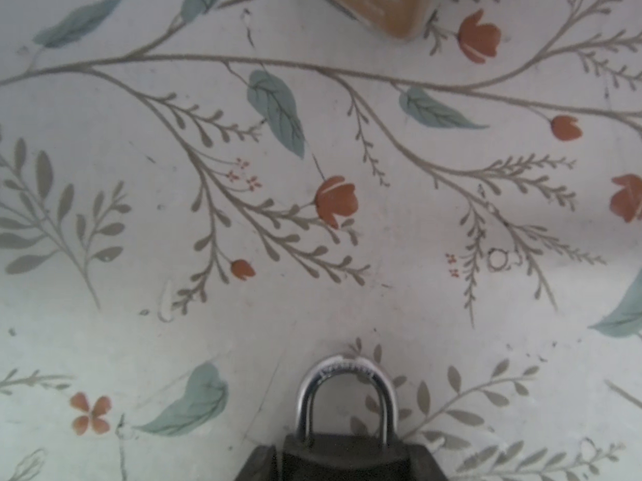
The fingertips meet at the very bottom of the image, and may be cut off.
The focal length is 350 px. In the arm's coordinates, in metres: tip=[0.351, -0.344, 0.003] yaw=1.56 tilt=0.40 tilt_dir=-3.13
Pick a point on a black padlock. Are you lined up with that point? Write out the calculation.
Black padlock: at (346, 475)
Going straight down, the gripper lands at: (337, 466)
Gap right in the picture ≈ 0.002 m
Gap up in the picture ≈ 0.006 m (measured parallel to the ground, though from here the point appears below the landing spot)
Picture right, in the arm's axes = (cos(yaw), sin(yaw)) = (cos(1.56), sin(1.56)) = (0.011, 1.000)
Picture up, in the arm's axes = (-sin(yaw), cos(yaw)) = (-1.000, 0.011)
Move = gap right × picture right + gap up × picture up = 0.002 × (0.011, 1.000) + 0.006 × (-1.000, 0.011) = (-0.006, 0.002) m
Target = tip + move = (0.351, -0.344) + (-0.006, 0.002) = (0.345, -0.342) m
Length of the move = √((-0.006)² + 0.002²) = 0.006 m
Lined up (within 0.02 m)? 0.006 < 0.02, so yes
